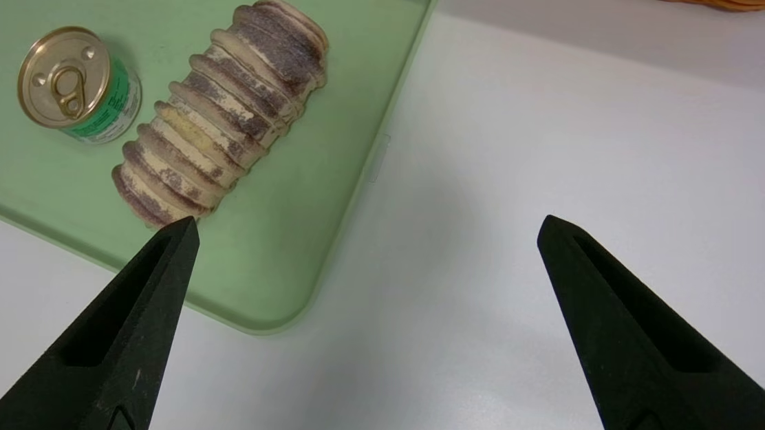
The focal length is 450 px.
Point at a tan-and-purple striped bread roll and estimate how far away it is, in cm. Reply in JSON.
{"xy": [234, 106], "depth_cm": 24.7}
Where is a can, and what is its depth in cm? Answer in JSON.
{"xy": [78, 84], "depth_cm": 27.3}
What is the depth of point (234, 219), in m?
0.279
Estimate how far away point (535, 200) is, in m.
0.250
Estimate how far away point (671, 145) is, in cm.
24.1
